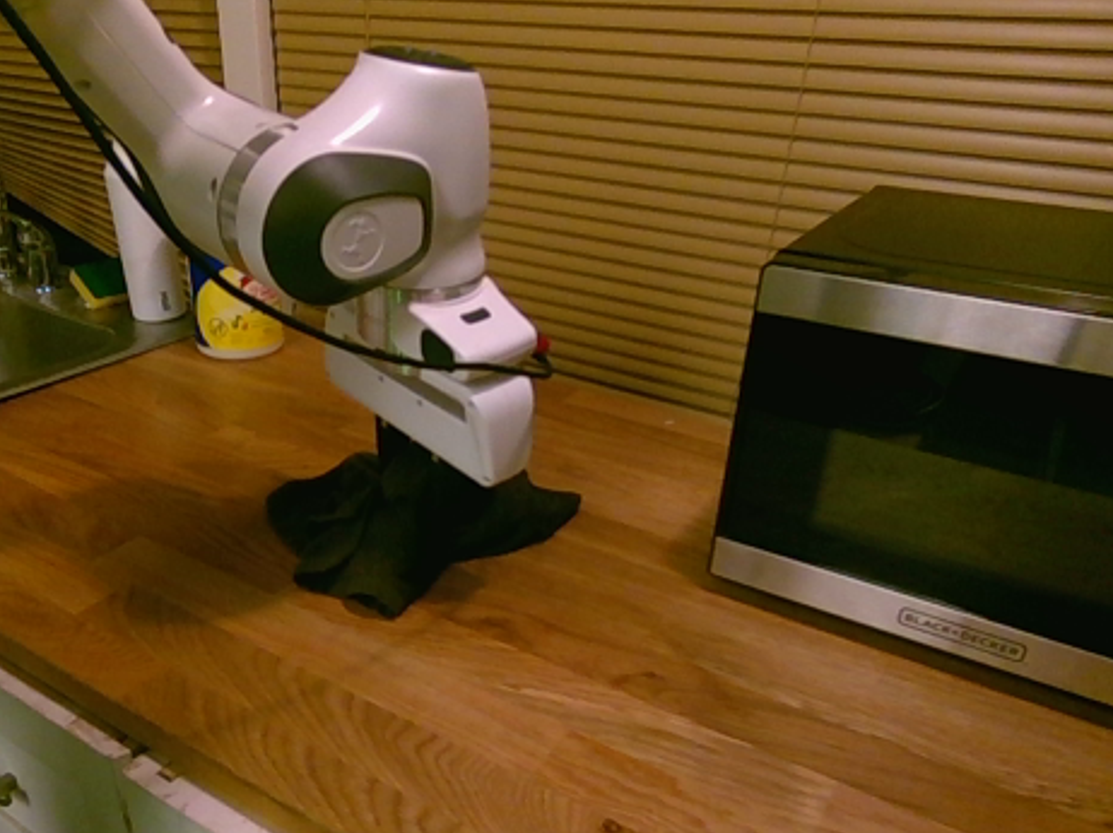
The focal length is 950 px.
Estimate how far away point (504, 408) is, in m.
0.598
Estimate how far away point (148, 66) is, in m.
0.524
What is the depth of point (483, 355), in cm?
57.9
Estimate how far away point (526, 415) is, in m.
0.611
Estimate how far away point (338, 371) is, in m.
0.729
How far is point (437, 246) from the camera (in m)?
0.575
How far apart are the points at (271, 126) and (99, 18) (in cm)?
9.9
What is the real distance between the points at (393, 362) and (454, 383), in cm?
5.9
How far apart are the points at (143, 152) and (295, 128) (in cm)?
10.4
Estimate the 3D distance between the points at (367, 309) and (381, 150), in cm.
11.9
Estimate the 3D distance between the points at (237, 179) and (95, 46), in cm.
9.7
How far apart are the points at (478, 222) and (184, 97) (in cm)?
18.6
